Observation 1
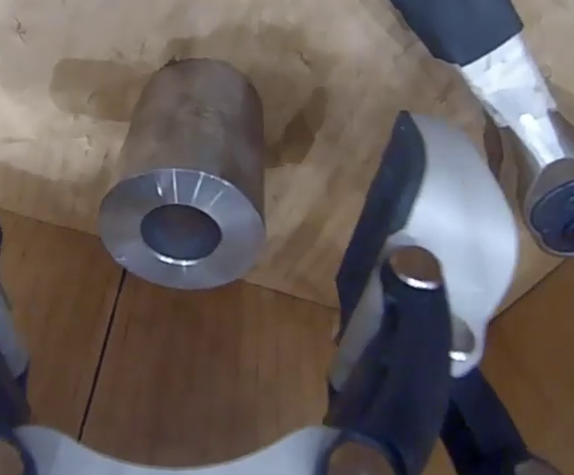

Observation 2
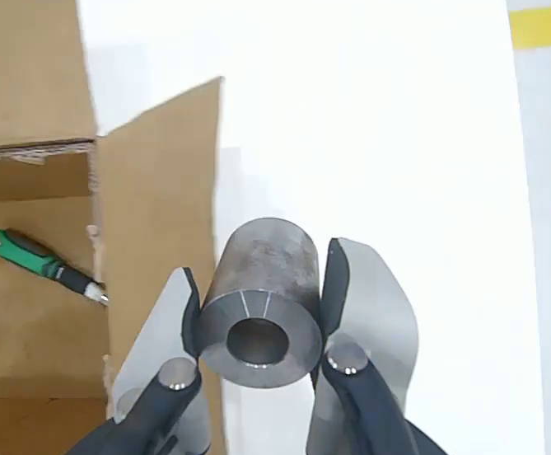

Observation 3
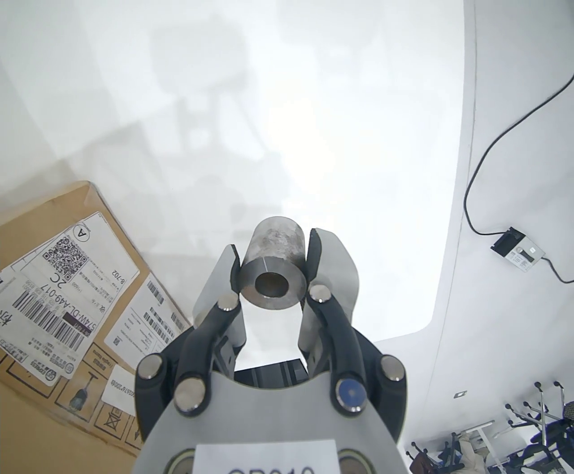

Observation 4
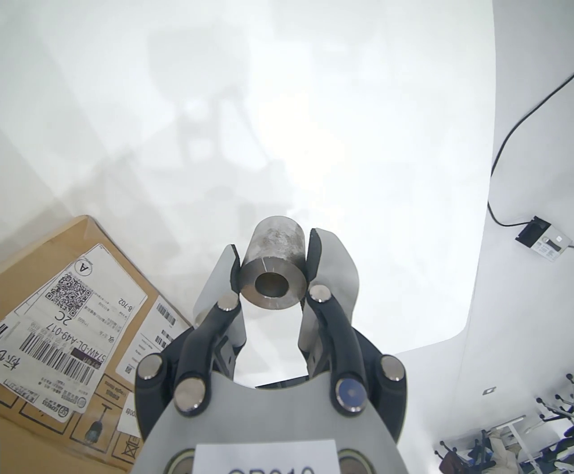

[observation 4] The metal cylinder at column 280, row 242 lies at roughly 11 cm from the camera.
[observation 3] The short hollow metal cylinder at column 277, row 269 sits 11 cm from the camera.
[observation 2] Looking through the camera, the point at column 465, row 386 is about 38 cm away.
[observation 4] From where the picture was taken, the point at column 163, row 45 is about 14 cm away.
